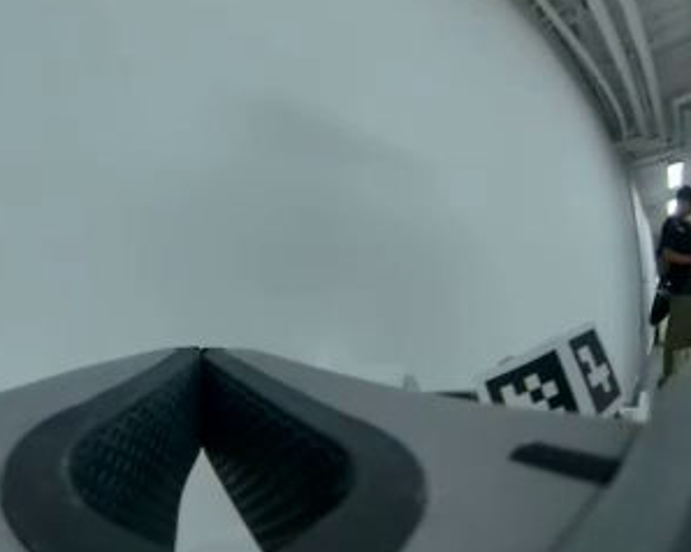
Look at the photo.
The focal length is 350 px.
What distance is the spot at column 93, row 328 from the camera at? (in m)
Estimated at 0.251 m.

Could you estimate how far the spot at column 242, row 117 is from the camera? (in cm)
I'd say 34.4 cm.

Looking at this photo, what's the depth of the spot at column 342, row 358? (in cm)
44.7 cm from the camera.

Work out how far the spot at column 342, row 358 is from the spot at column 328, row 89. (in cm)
34.2 cm

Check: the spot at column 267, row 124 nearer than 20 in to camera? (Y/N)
Y

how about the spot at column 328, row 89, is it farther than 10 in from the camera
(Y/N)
Y

